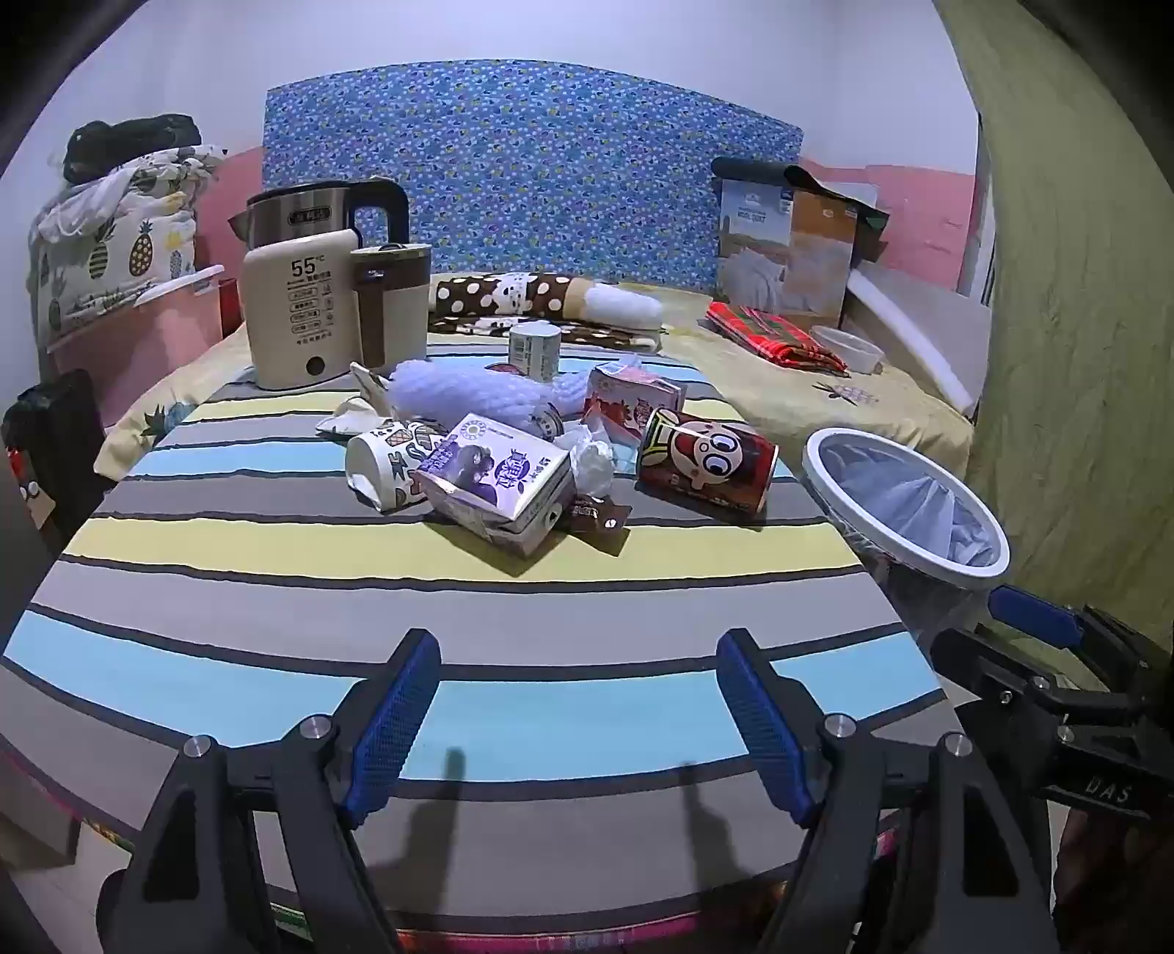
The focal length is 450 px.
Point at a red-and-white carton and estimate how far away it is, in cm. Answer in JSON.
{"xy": [634, 396], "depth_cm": 33.1}
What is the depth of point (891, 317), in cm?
106.7
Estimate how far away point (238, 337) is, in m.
0.821
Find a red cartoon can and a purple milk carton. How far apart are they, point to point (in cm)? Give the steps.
Red cartoon can: pixel (704, 458), depth ≈ 27.0 cm
Purple milk carton: pixel (499, 483), depth ≈ 22.0 cm
Gap across the image ≈ 11.7 cm
Depth gap = 27.0 − 22.0 = 5.0 cm
Straight-line distance = √(gap across the image² + depth gap²) = √(11.7² + 5.0²) = 12.7 cm
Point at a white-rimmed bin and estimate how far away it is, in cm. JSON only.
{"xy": [815, 470], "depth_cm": 35.0}
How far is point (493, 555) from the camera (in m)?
0.235
